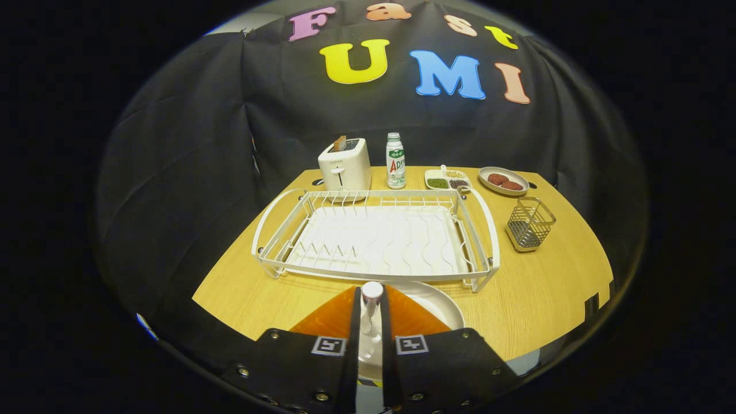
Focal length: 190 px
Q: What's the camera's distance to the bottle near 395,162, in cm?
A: 54.1 centimetres
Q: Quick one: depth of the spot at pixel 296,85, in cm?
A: 62.7 centimetres
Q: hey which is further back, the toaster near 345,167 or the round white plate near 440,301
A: the toaster
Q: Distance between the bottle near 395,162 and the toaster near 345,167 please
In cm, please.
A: 15.6 centimetres
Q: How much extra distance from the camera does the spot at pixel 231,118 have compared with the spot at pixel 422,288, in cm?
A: 35.8 centimetres
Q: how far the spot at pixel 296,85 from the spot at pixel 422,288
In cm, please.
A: 100.0 centimetres
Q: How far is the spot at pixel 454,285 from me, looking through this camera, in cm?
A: 26.5 centimetres
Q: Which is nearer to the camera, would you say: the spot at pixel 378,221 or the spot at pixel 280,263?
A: the spot at pixel 280,263
